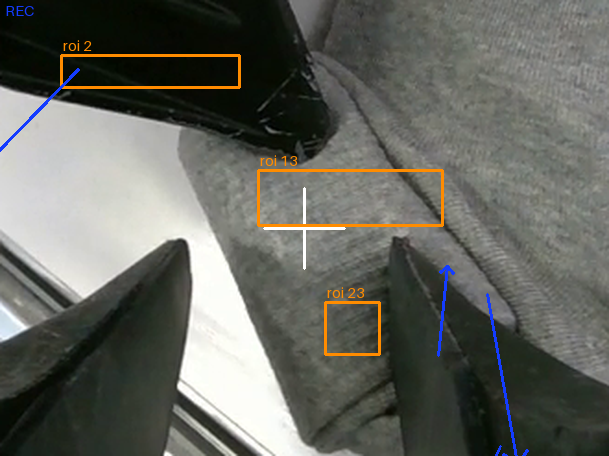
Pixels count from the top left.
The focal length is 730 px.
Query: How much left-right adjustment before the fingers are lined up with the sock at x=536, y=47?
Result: 5.4 cm right
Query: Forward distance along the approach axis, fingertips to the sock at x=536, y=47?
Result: 4.2 cm
